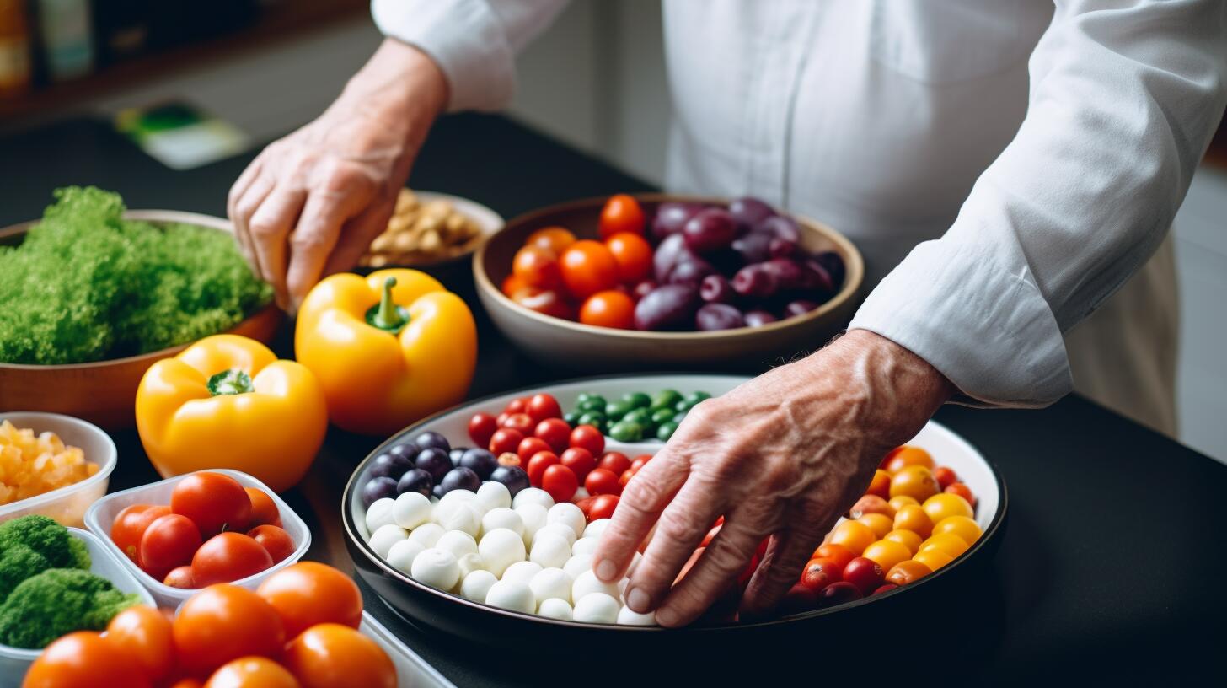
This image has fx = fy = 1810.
Give me a length estimate for the clear plastic tub seen at (163,495). Use centimeters.
10.8 cm

From the image, estimate how long the ceramic bowl with rim seen at (656,639) really is. Use centimeters.
29.9 cm

Between the yellow bell pepper seen at (232,413) and the ceramic bowl with rim seen at (656,639), which is further from where the shot was taken?
The yellow bell pepper

